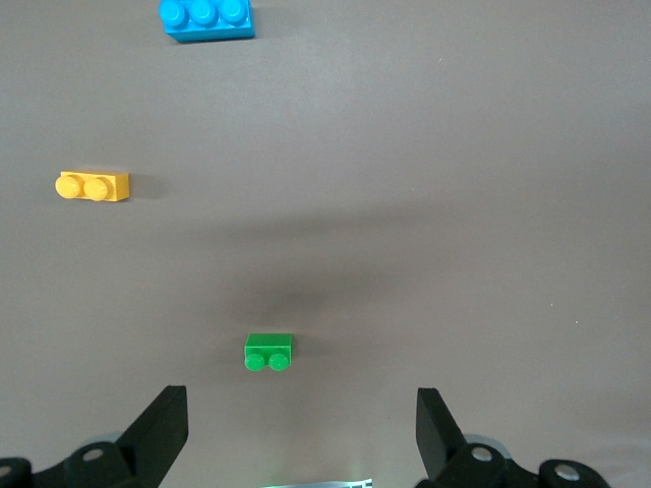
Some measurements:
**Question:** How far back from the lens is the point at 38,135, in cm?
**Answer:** 48.3 cm

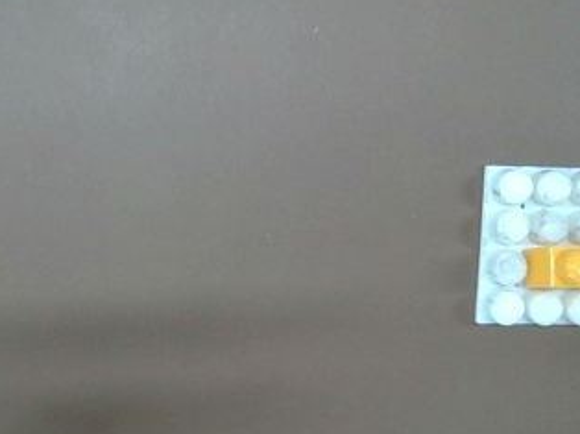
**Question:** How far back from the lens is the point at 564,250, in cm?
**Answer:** 59.4 cm

